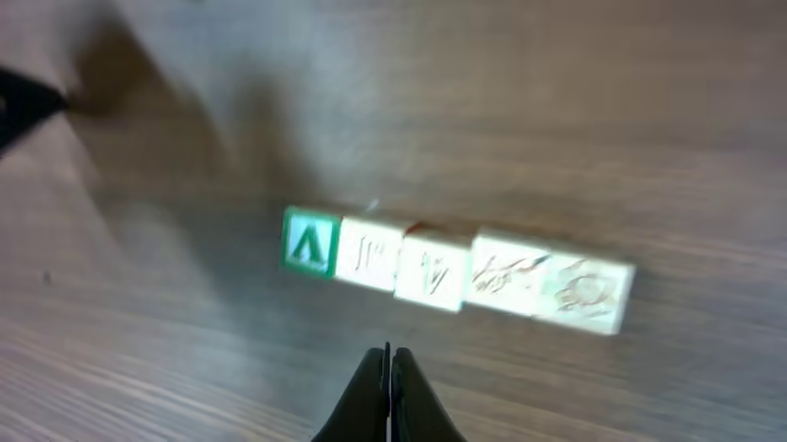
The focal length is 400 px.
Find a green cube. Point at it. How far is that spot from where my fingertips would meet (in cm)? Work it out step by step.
Where the fingertips would meet: at (388, 366), depth ≈ 9.5 cm
Green cube: at (310, 238), depth ≈ 18.9 cm
Ahead = object depth - fingertip depth = 18.9 - 9.5 = 9.4 cm
Right of the fingertips ≈ -3.7 cm
Down from the fingertips ≈ -2.6 cm
Straight-line distance = √(ahead² + right² + down²) = √(9.4² + (-3.7)² + (-2.6)²) = 10.4 cm
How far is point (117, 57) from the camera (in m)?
0.247
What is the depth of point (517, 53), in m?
0.180
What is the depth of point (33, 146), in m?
0.278
